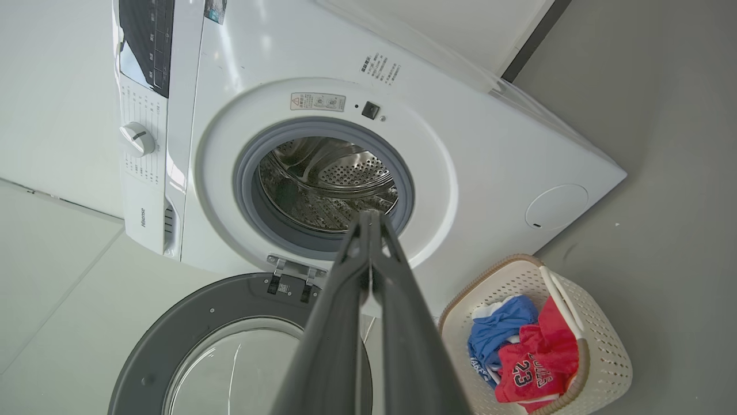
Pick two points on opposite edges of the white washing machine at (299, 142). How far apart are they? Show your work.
Actual size: about 83.4 cm
Edge pixels: (121, 108), (598, 199)
Size in pixels = sqrt((598 - 121)^2 + (199 - 108)^2) = 486 px
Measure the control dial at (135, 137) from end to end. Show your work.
Actual size: about 5.3 cm
Edge pixels: (129, 123), (144, 155)
Size in pixels = sqrt((144 - 129)^2 + (155 - 123)^2) = 35 px
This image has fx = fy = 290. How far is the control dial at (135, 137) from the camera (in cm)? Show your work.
Depth = focal length * actual size / size in pixels = 290 * 5.3 / 35 = 43.9 cm
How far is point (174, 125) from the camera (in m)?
0.449
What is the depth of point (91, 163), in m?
1.208
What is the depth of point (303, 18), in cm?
34.5
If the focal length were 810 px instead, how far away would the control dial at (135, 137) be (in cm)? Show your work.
Depth = focal length * actual size / size in pixels = 810 * 5.3 / 35 = 122.7 cm
